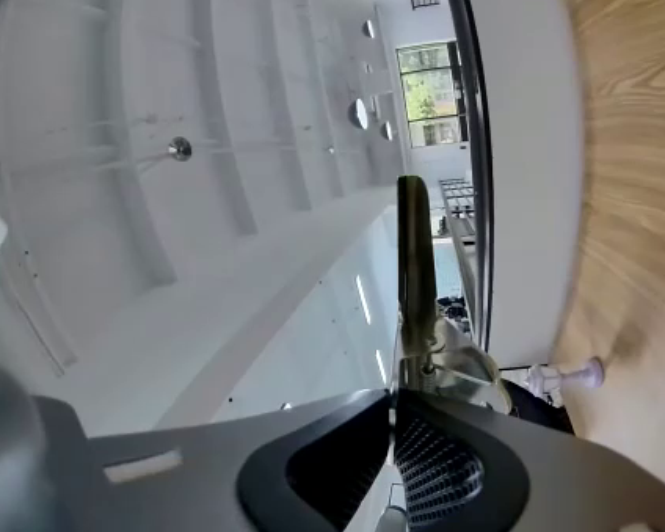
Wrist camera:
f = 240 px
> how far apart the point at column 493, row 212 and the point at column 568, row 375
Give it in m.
Straight line: 0.463 meters.
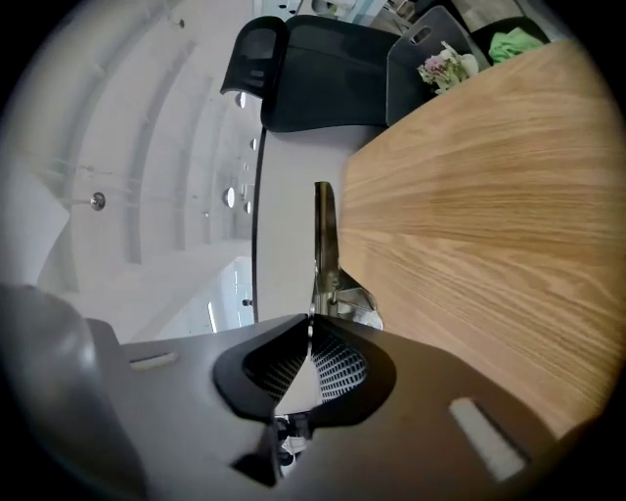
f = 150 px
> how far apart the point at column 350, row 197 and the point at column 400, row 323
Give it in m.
Straight line: 0.315 meters.
